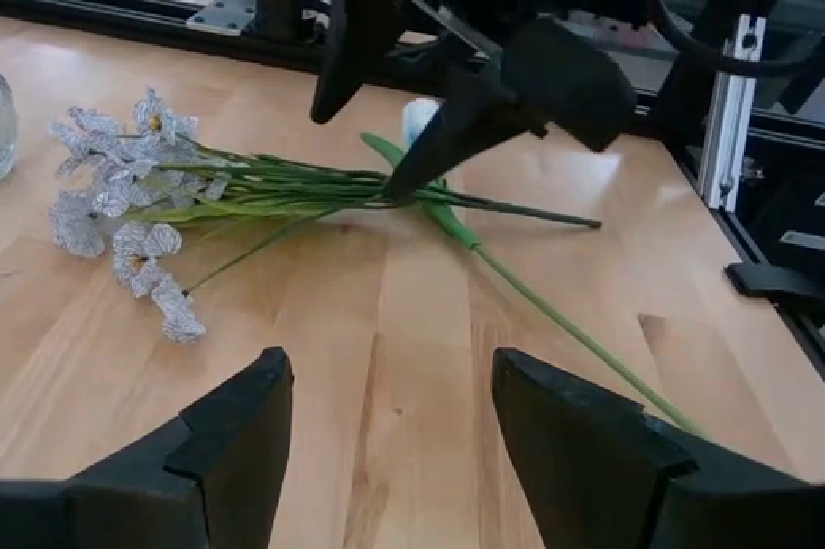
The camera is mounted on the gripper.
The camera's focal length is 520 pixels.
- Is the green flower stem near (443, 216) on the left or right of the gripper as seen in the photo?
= right
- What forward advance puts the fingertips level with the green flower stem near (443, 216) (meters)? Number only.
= 0.215
